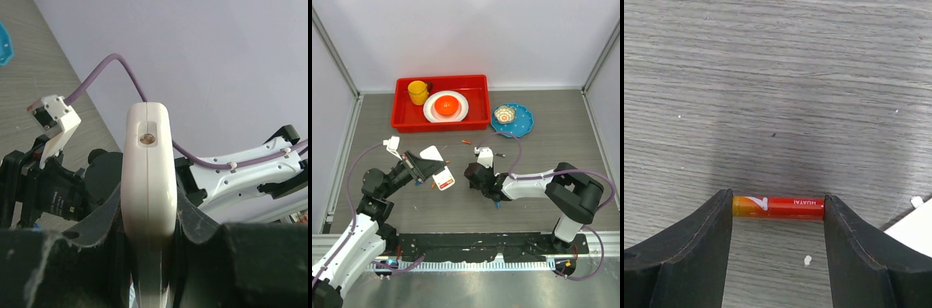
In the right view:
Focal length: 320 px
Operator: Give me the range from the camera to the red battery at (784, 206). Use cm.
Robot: That's 14 centimetres.
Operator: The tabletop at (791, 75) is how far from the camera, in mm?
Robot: Maybe 153 millimetres.
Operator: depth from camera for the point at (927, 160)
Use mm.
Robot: It's about 146 millimetres away.
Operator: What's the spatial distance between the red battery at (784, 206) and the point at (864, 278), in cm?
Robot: Around 7 centimetres, point to point.
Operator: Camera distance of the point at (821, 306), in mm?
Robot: Roughly 151 millimetres from the viewpoint.
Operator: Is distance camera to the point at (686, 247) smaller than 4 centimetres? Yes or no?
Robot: No
